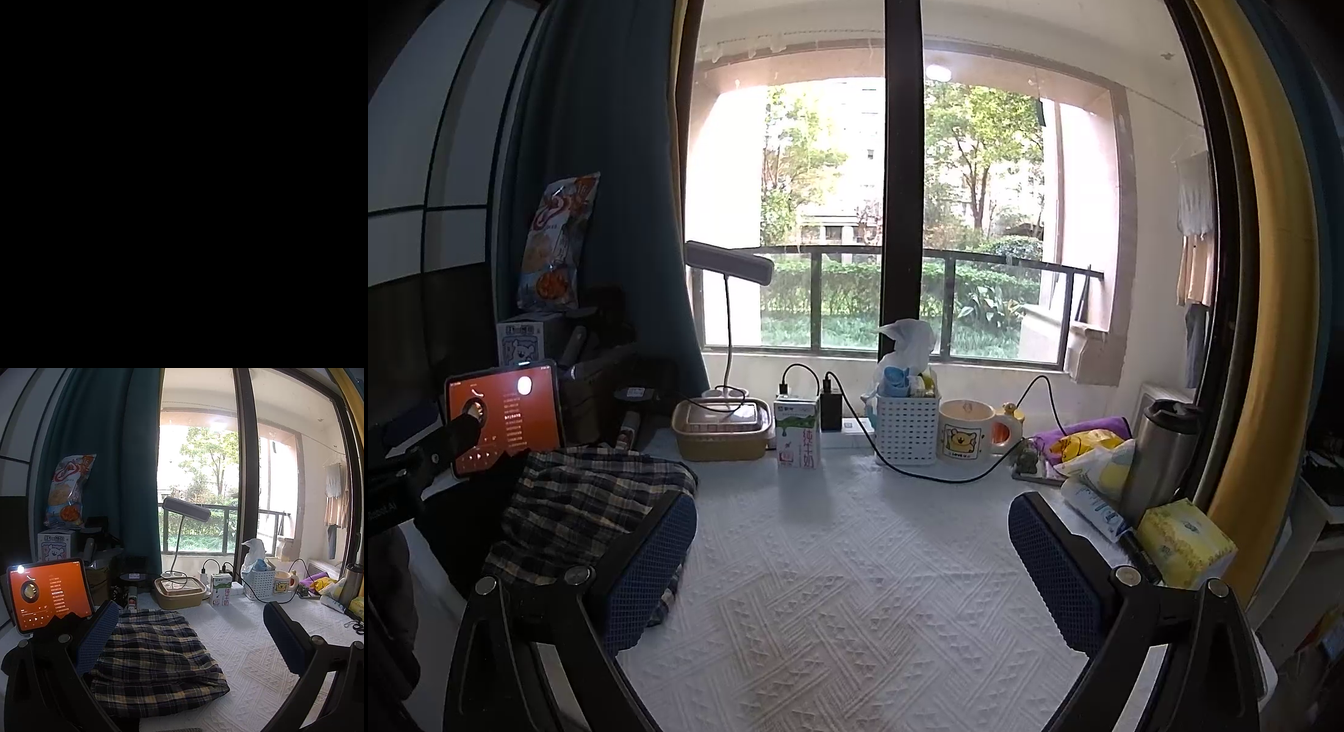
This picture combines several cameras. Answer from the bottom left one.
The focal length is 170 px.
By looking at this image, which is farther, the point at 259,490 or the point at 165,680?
the point at 259,490

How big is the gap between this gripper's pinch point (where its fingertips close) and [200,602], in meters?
0.44

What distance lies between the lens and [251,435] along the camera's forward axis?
1.925 ft

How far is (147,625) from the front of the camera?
35.8cm

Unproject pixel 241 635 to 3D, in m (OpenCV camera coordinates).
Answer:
(0.152, 0.224, 0.392)

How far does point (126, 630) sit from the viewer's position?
0.31 metres

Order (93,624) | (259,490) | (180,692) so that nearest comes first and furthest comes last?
(93,624)
(180,692)
(259,490)

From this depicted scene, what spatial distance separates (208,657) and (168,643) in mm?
87

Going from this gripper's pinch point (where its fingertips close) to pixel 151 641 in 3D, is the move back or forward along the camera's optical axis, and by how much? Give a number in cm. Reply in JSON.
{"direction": "forward", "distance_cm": 17.5}

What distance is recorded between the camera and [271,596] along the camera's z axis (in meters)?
0.58

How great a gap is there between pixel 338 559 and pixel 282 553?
2.683 ft

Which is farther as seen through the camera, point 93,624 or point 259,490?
point 259,490

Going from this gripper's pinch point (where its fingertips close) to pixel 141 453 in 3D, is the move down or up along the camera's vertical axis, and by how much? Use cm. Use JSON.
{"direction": "up", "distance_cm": 33.8}

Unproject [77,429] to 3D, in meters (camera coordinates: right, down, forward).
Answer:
(-0.440, -0.496, 0.482)

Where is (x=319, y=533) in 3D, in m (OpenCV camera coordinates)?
(1.808, -0.227, 1.741)

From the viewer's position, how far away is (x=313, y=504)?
1.76 metres

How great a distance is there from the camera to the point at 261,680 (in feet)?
0.79

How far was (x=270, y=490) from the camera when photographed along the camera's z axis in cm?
211.1

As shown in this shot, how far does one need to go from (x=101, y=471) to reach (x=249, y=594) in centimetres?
73.6

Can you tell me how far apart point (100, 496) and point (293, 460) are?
250.2 cm

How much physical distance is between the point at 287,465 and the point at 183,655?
2623 millimetres

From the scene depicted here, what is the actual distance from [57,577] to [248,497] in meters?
0.72

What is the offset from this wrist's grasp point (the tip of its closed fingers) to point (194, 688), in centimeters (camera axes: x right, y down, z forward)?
(1.0, 18.9, 8.4)

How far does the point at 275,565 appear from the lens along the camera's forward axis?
213.1 cm

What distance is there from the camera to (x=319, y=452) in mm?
1421

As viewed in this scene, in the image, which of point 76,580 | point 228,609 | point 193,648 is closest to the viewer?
point 193,648

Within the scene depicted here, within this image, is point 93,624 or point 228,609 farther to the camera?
point 228,609
